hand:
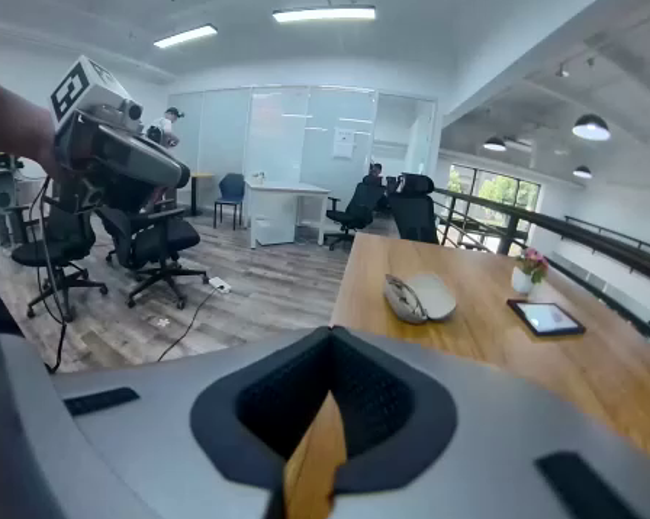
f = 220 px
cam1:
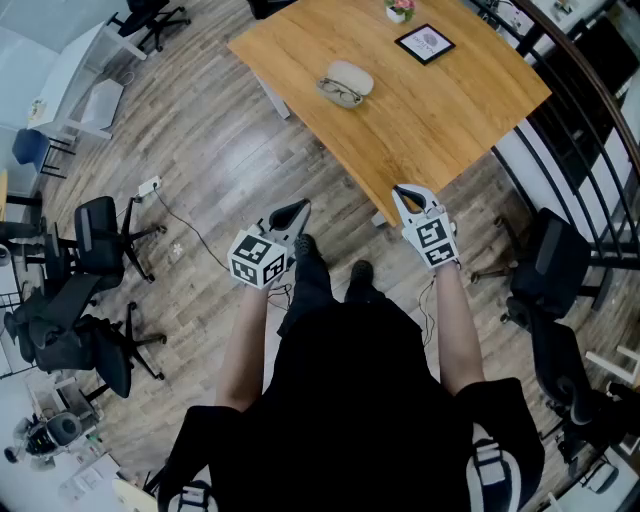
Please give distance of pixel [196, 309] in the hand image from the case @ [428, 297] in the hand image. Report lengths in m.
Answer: 1.53
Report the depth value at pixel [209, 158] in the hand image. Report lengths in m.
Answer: 3.58
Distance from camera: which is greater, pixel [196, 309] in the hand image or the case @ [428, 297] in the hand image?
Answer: pixel [196, 309] in the hand image
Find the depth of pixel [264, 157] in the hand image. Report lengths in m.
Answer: 3.41
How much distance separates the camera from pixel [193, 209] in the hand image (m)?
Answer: 3.60
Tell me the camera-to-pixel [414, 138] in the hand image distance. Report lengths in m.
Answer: 2.93
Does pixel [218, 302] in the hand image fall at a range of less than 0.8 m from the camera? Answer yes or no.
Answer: no
